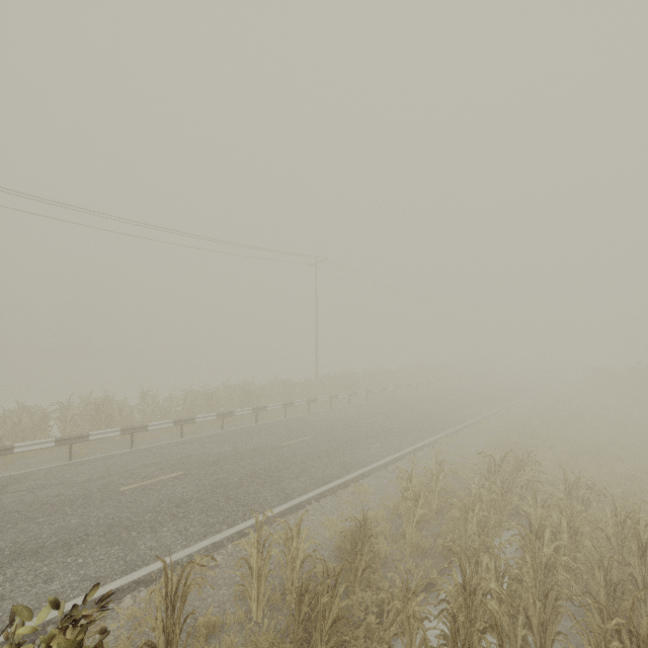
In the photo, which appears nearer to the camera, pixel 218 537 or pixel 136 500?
pixel 218 537

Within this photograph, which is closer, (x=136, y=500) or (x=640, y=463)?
(x=136, y=500)

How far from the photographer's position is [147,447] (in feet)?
42.4

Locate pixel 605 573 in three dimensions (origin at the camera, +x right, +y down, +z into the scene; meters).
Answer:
(4.55, 4.03, 5.23)

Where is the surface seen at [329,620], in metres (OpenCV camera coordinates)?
(0.08, 4.35, 4.75)

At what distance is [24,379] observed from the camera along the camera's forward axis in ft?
108

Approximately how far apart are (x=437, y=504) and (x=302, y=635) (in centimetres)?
549

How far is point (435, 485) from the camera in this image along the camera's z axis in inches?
359

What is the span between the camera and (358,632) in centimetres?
522

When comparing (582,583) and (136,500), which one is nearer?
(582,583)

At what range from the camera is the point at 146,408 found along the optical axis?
16797 millimetres

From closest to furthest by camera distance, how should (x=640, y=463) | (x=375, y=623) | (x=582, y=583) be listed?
1. (x=375, y=623)
2. (x=582, y=583)
3. (x=640, y=463)

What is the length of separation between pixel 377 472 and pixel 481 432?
28.2ft

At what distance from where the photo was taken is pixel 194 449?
12.7 meters

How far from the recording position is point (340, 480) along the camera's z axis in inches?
418

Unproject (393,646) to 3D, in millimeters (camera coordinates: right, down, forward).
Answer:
(1161, 5400, 5426)

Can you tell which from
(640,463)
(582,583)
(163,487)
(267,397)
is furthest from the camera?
(267,397)

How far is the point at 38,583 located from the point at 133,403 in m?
20.2

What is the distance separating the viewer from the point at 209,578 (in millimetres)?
6367

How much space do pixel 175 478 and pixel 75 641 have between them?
27.7 feet

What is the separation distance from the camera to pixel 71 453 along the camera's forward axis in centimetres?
1161
